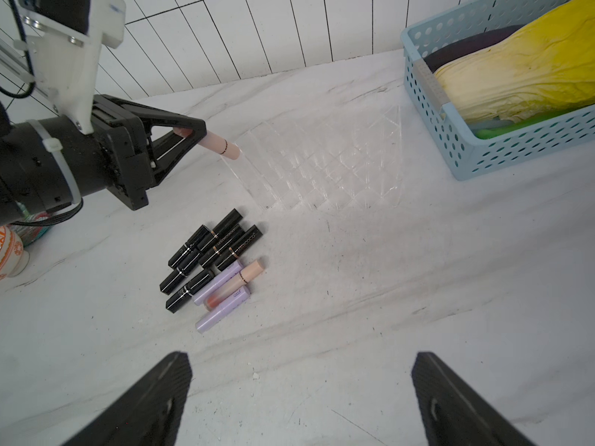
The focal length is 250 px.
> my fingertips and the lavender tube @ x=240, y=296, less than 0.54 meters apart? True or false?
true
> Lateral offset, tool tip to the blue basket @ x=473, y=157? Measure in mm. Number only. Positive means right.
+192
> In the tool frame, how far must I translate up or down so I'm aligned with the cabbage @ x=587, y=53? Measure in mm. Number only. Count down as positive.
-120
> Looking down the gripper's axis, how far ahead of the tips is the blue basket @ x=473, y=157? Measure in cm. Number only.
22.1
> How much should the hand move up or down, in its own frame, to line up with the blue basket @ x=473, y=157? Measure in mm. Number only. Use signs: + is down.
-25
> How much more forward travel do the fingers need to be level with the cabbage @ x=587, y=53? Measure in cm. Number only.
25.0
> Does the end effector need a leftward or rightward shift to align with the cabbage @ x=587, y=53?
right
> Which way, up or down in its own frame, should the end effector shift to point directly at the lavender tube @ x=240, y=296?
down
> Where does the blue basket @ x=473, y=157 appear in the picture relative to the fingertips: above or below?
above
